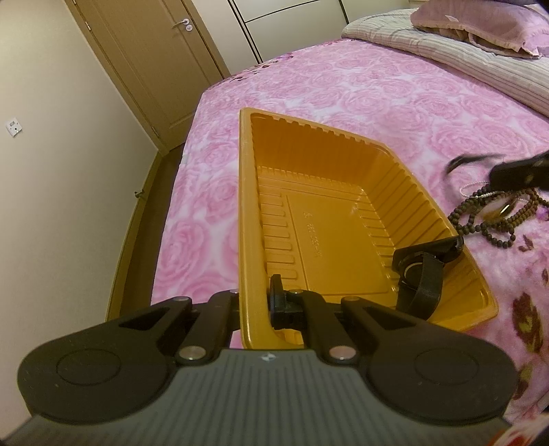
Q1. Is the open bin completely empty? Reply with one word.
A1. No

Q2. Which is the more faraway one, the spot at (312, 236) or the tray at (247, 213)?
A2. The spot at (312, 236), by depth.

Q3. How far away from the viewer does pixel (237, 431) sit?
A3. 1.4 inches or so.

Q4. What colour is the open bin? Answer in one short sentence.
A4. The bin is yellow.

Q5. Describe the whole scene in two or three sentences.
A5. A yellow open bin with a black curved item inside sits on a bed covered with a pink patterned sheet. Dark beads and other small items lie on the bed to the right, with pillows at the far end. A pale wall, a wooden door and white cabinets are in the background, and the black gripper shows at the bottom.

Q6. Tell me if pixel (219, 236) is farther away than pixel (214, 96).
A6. no

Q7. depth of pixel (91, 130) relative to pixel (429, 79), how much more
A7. It's 31.6 inches deeper.

